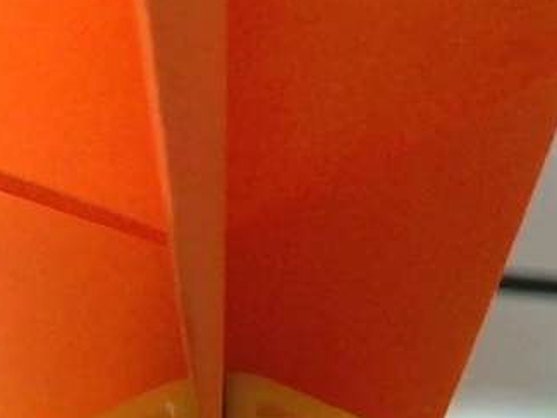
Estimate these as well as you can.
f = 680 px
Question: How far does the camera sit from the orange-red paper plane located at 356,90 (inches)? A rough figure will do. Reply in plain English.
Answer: The camera is separated from the orange-red paper plane located at 356,90 by 3 inches.

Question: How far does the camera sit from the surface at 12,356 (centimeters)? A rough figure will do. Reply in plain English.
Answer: Relative to the camera, the surface at 12,356 sits at a depth of 9 centimeters.

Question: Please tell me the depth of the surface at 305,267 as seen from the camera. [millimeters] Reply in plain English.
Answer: The surface at 305,267 lies at roughly 89 millimeters from the camera.

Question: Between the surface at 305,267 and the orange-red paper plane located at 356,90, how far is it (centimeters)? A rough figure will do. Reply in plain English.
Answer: Taking depth into account, the orange-red paper plane located at 356,90 and the surface at 305,267 are 2 centimeters apart.

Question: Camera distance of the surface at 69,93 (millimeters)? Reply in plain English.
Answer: The z-distance from the camera to the surface at 69,93 is 80 millimeters.

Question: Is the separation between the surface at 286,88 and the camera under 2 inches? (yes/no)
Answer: no

